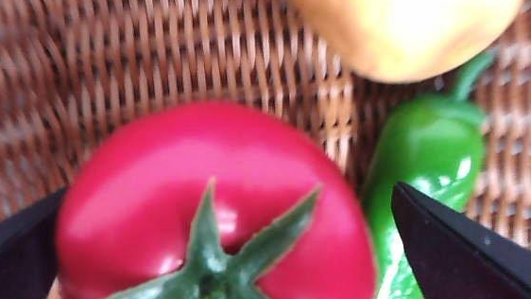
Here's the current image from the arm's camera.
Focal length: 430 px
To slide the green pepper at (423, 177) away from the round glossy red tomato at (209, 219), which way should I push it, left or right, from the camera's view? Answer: Right
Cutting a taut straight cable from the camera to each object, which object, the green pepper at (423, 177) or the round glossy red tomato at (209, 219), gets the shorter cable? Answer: The round glossy red tomato
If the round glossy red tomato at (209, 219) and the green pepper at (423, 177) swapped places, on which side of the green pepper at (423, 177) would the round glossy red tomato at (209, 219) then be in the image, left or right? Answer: Right
